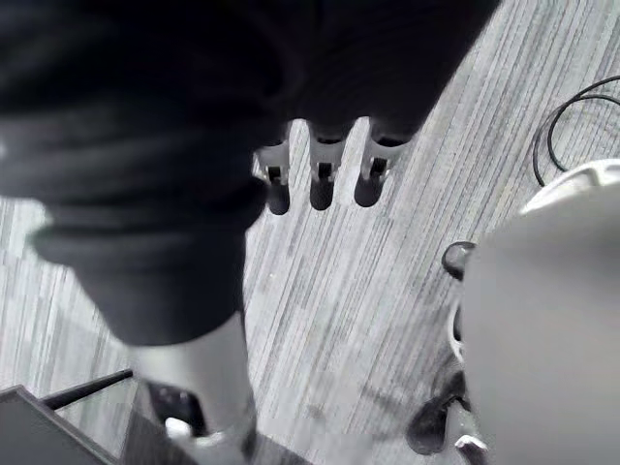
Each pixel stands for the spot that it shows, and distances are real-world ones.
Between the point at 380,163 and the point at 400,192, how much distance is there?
1.501ft

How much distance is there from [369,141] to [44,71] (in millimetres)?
111

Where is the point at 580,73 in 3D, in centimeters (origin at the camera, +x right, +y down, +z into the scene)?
(46.6, -28.4, 48.1)

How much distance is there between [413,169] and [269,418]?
0.611 metres

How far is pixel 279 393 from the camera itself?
0.647m

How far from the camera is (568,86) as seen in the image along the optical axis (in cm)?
48.7

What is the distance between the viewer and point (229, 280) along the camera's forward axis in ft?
0.220

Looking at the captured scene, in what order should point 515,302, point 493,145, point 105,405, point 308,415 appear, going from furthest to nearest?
point 105,405 → point 308,415 → point 493,145 → point 515,302

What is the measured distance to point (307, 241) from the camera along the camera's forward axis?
621mm

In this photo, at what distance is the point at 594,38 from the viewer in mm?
473

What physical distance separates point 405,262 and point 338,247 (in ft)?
0.434

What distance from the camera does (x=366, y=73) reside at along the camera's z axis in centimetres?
6.8

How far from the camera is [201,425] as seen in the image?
76 mm

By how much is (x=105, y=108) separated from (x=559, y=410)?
0.148m

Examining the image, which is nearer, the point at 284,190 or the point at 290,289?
the point at 284,190

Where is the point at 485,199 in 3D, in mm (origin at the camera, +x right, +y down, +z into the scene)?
(329, -79, 527)

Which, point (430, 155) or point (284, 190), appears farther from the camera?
point (430, 155)

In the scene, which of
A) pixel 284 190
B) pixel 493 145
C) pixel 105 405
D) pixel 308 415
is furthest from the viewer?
pixel 105 405

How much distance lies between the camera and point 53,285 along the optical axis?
0.879 m

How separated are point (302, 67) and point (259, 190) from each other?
1.03 inches

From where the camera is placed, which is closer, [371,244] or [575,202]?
[575,202]

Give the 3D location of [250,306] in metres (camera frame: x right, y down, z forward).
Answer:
(-0.117, 0.144, 0.666)

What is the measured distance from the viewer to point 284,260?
636 mm
